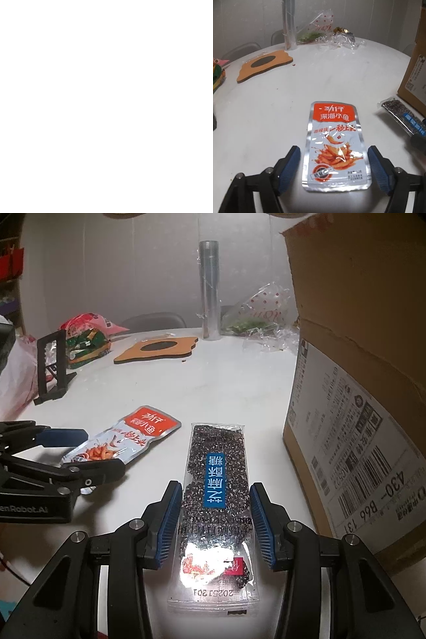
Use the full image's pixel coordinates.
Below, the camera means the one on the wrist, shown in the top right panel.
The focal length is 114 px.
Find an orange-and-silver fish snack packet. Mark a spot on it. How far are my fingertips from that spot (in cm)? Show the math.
Where the fingertips would meet: at (334, 146), depth ≈ 13.1 cm
Orange-and-silver fish snack packet: at (335, 149), depth ≈ 12.3 cm
Forward = object depth − fingertip depth = 12.3 − 13.1 = -0.8 cm
Right of the fingertips ≈ 0.2 cm
Down from the fingertips ≈ 0.2 cm
Total distance = √(forward² + right² + down²) = √((-0.8)² + 0.2² + 0.2²) = 0.8 cm
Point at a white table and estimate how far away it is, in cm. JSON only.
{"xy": [269, 102], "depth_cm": 17.8}
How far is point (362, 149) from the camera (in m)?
0.125
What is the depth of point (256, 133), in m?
0.136
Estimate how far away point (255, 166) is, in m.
0.105
